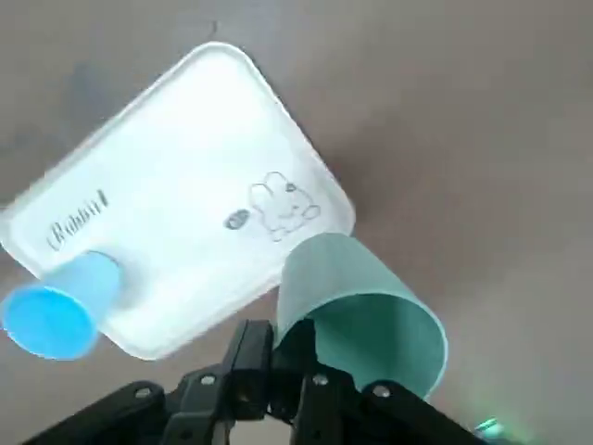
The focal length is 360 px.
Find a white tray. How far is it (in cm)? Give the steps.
Location: (198, 187)
Opposite edges: (106, 124), (238, 308)
Apparent span = sqrt((238 - 106)^2 + (308 - 124)^2) = 226 px
Real span: about 22.6 cm
Depth = focal length * real span / apparent span = 360 * 22.6 / 226 = 36.0 cm
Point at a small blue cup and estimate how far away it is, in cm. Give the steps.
Location: (52, 317)
Opposite edges: (49, 273), (89, 350)
Apparent span = sqrt((89 - 49)^2 + (350 - 273)^2) = 87 px
Real span: about 7.7 cm
Depth = focal length * real span / apparent span = 360 * 7.7 / 87 = 31.9 cm
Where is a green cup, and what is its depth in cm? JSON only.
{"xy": [377, 333], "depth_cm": 19.6}
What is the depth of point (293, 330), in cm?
13.7
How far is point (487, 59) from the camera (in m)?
0.312
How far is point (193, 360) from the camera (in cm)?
43.2
